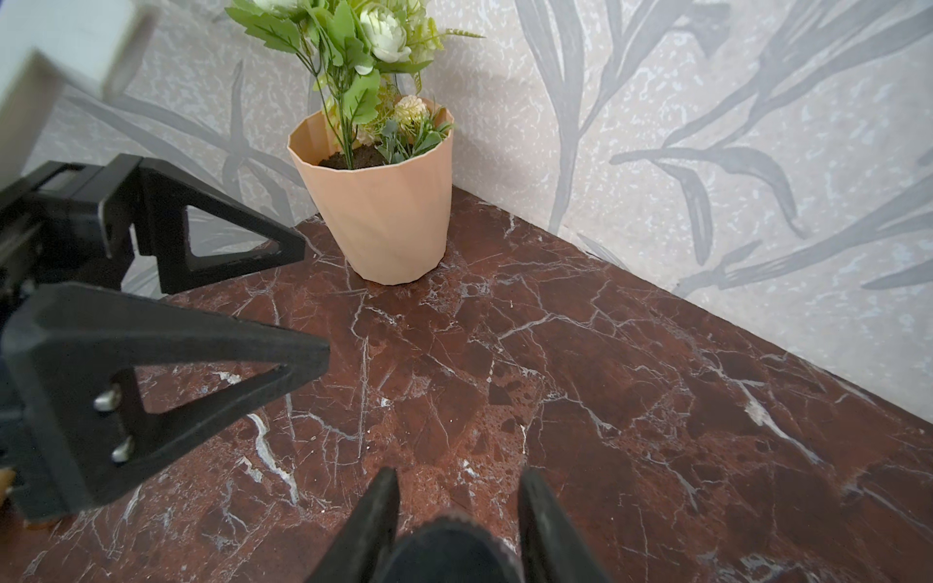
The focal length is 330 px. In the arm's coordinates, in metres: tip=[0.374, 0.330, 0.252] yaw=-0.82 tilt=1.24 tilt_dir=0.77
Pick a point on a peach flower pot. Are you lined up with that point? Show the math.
Peach flower pot: pixel (384, 207)
Going straight down, the gripper lands at: (472, 581)
Error right in the picture ≈ -0.088 m
Error up in the picture ≈ 0.286 m
Picture right, in the arm's axes = (cos(yaw), sin(yaw)) = (cos(-0.82), sin(-0.82)) = (0.682, -0.731)
Picture up, in the arm's axes = (-sin(yaw), cos(yaw)) = (0.731, 0.682)
Move = error right × picture right + error up × picture up = -0.088 × (0.682, -0.731) + 0.286 × (0.731, 0.682) = (0.149, 0.259) m
Goal = tip + move = (0.374, 0.330) + (0.149, 0.259) = (0.523, 0.589) m
Distance to move = √(0.149² + 0.259²) = 0.299 m
Lined up (within 0.02 m)? 0.299 ≥ 0.02, so no
